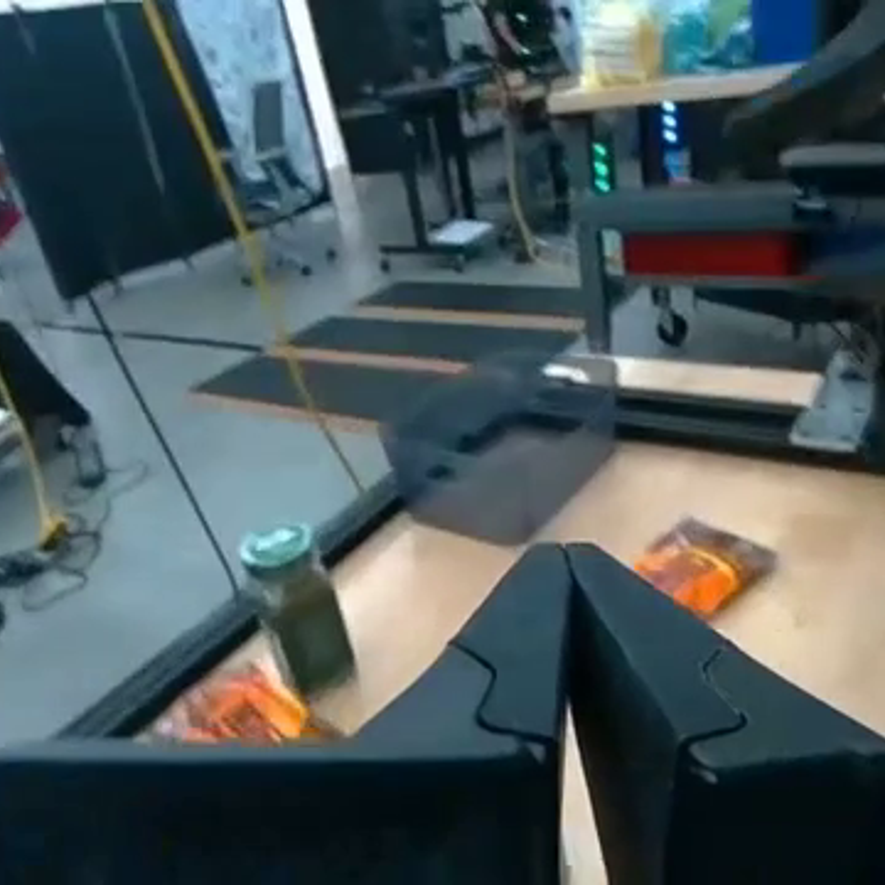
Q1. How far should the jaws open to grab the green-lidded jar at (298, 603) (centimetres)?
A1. 4.5 centimetres

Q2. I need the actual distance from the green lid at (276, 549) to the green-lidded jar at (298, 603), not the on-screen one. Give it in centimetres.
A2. 3.5 centimetres

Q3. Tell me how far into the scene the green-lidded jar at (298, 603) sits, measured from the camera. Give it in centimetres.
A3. 47.6 centimetres

